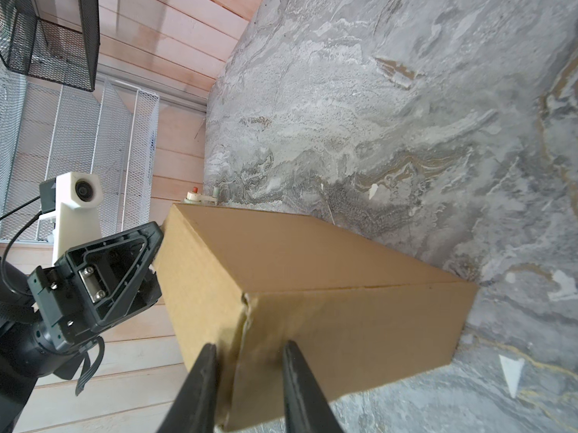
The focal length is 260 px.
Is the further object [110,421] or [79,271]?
[110,421]

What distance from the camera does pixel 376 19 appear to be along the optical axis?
246mm

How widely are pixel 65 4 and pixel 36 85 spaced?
192 mm

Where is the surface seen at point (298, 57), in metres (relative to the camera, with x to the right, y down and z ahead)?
(0.011, -0.196, 0.341)

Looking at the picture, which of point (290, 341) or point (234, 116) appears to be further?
point (234, 116)

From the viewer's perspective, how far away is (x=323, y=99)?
0.29 meters

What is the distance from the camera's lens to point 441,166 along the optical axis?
0.19m

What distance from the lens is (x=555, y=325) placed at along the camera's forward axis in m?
0.15

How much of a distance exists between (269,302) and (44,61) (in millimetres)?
622

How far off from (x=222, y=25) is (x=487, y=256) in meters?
0.56

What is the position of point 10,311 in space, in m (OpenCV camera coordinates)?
(-0.244, 0.079, 0.193)

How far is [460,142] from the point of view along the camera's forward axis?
0.18 m

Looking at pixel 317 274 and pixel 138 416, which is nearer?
pixel 317 274

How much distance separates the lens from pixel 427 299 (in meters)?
0.14

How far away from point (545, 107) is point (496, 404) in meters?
0.15

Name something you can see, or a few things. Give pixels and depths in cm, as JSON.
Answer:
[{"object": "box", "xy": [297, 263], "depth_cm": 12.1}]

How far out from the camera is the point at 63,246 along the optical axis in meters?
0.21

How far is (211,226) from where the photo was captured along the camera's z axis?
0.498ft
